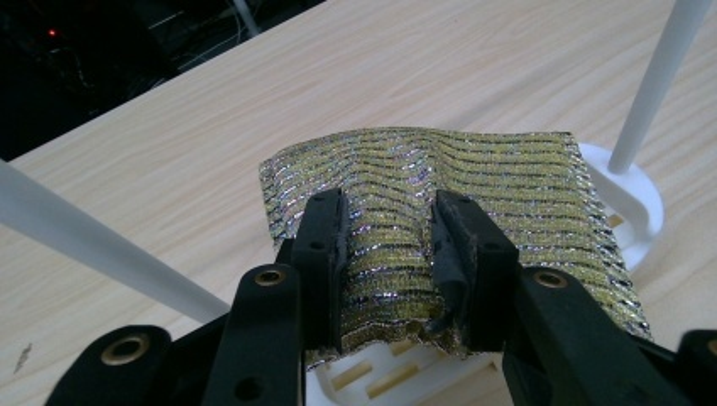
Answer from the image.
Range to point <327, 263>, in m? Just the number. 0.074
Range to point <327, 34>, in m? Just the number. 0.315
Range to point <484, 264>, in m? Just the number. 0.072
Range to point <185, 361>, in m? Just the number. 0.063
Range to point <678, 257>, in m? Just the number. 0.152
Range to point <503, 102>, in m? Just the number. 0.224
